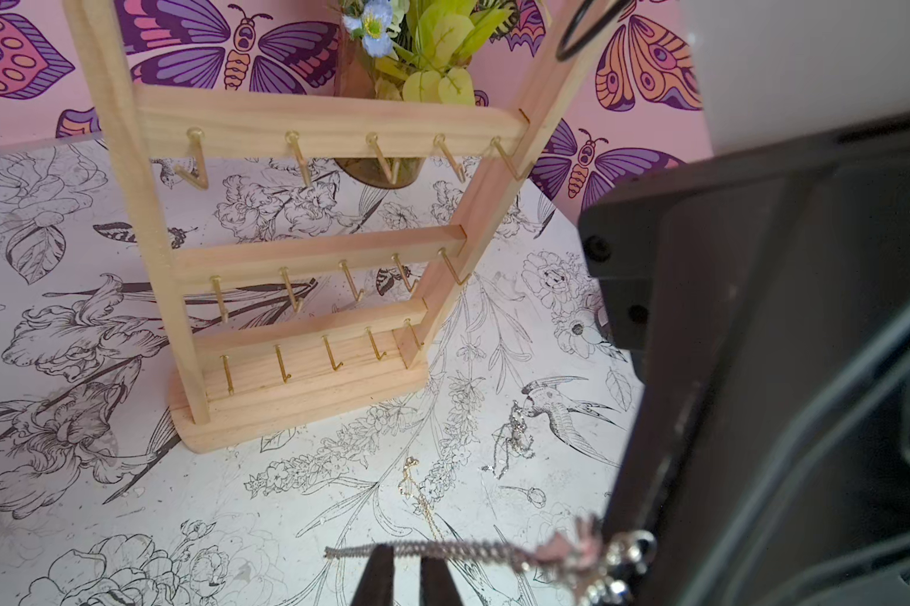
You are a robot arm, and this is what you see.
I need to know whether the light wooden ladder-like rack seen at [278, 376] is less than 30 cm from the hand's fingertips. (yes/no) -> yes
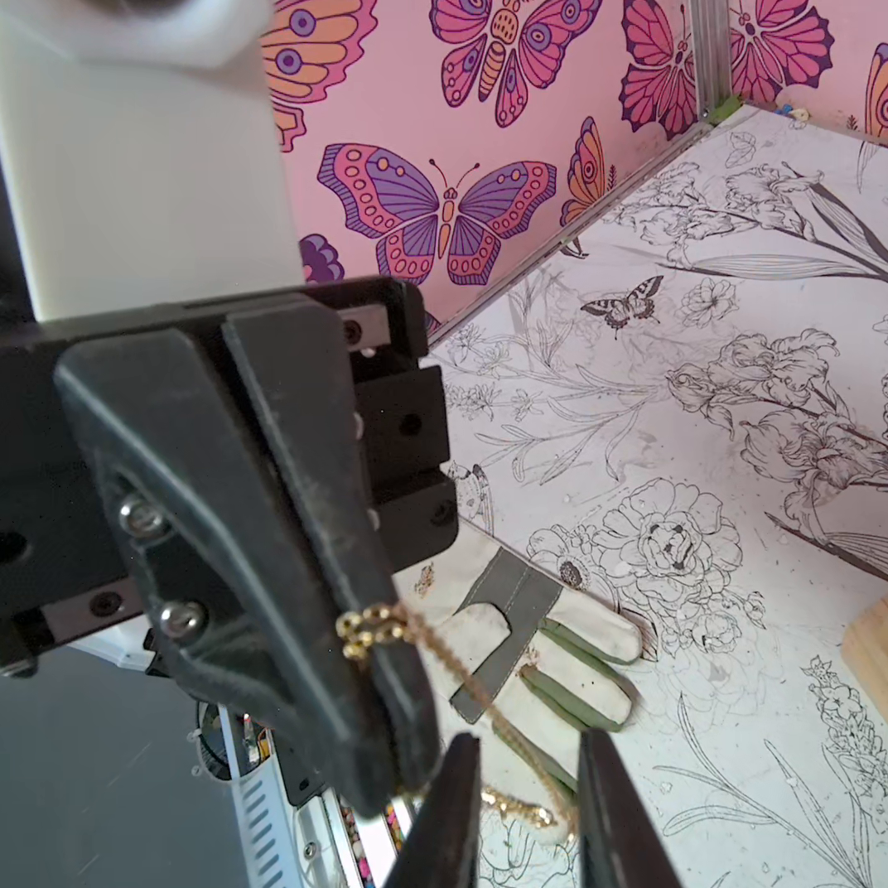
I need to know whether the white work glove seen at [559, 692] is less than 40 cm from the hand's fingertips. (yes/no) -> yes
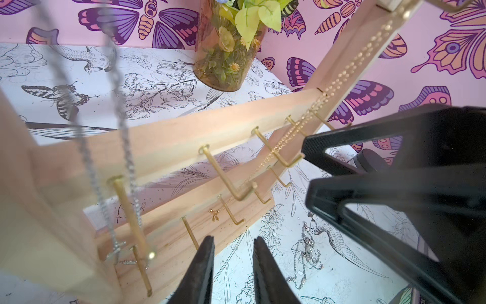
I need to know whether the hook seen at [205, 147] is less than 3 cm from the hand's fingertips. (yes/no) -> no
